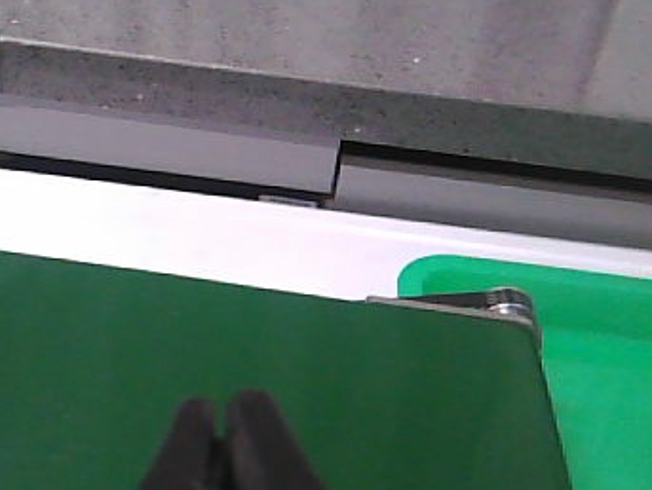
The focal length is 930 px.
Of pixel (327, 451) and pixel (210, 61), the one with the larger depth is pixel (210, 61).
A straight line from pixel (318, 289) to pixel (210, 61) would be 15.7cm long.
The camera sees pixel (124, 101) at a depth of 57.9cm.
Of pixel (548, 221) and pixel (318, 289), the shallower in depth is pixel (318, 289).
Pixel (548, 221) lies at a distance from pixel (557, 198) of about 1.8cm.
